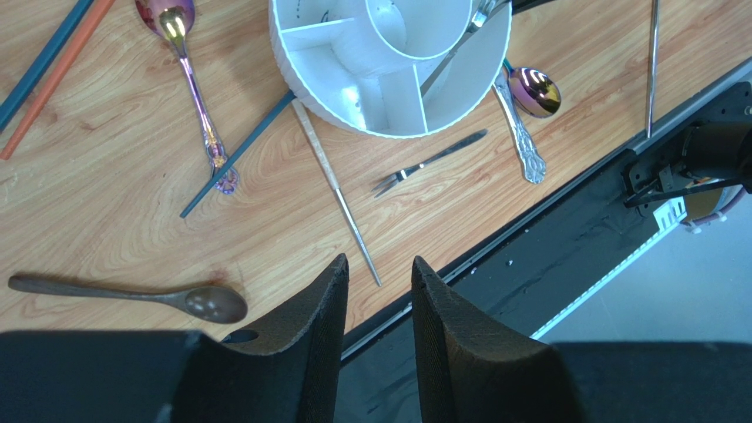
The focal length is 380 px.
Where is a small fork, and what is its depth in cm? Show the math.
Location: (398, 177)
Endpoints: (375, 191), (484, 129)
Span in the image = sqrt((484 - 375)**2 + (191 - 129)**2) = 125 px
True span ~ 12.0 cm
Depth = focal length * true span / span in the image = 380 * 12.0 / 125 = 36.5 cm
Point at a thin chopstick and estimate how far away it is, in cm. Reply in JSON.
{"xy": [77, 43], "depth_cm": 25.1}
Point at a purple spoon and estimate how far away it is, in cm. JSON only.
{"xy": [163, 21], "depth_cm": 25.8}
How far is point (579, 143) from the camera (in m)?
0.40
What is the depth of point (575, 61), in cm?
37.9
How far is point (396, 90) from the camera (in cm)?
26.6
